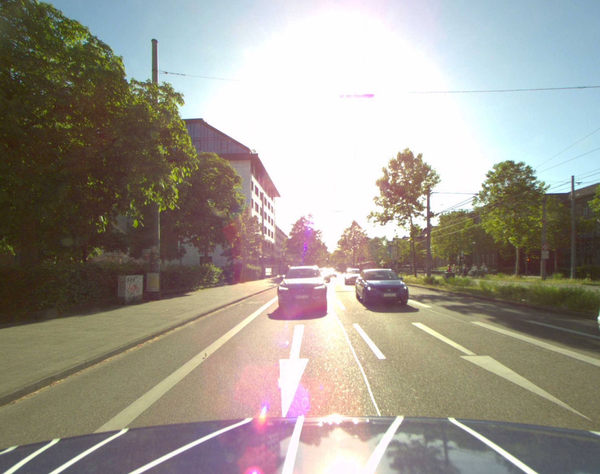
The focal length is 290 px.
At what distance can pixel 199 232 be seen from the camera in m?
22.5

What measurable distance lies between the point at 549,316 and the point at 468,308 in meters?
2.47

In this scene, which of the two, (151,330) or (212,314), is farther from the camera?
(212,314)

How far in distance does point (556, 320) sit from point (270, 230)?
6139 cm

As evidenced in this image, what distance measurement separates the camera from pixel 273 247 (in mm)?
70411

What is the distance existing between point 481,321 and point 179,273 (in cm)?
1514

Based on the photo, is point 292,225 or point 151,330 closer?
point 151,330

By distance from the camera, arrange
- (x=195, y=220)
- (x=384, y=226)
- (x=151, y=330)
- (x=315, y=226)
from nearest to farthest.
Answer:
(x=151, y=330)
(x=195, y=220)
(x=384, y=226)
(x=315, y=226)

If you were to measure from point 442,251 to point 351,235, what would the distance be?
22202mm

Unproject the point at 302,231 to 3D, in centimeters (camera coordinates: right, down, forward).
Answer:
(34, -84, 5042)

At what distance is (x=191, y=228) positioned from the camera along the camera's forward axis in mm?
22722

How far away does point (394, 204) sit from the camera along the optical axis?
24.3 meters

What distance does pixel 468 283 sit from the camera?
18.8m

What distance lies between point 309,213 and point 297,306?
4291cm

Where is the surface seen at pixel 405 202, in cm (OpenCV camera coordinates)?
(914, -289, 2585)

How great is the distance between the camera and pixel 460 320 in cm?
859

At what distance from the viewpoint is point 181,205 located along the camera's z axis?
1894cm

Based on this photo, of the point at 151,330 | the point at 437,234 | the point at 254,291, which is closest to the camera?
the point at 151,330

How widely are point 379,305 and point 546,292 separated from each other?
6.49 metres

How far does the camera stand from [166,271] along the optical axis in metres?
15.6

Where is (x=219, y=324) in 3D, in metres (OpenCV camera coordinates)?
(-2.52, 2.73, 8.88)

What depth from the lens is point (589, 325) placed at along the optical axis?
4.89 metres

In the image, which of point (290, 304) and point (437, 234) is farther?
point (437, 234)
